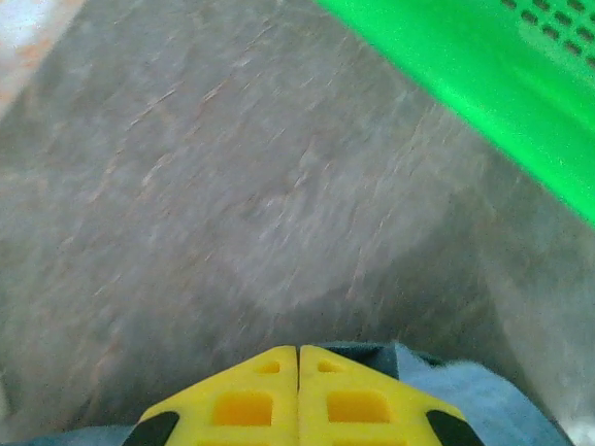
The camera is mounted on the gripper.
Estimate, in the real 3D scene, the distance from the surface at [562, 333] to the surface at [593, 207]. 123 millimeters
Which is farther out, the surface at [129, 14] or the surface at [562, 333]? the surface at [129, 14]
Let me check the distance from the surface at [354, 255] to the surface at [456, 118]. 95 millimeters
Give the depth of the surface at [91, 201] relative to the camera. 350 millimeters
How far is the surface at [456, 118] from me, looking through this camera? 204 millimeters
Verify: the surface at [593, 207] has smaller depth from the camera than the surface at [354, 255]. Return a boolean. true
